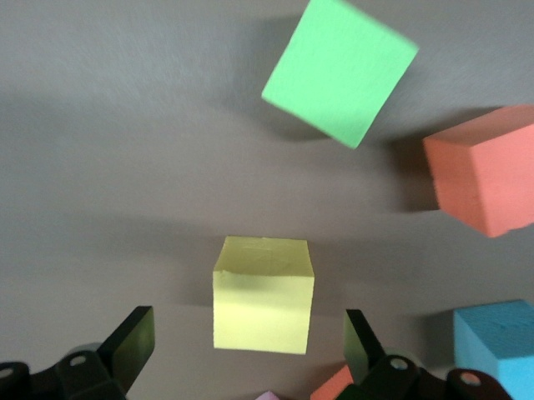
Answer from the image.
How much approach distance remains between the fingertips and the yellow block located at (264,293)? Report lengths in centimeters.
4.2 cm.

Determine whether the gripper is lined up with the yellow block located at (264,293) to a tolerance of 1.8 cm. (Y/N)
Y.

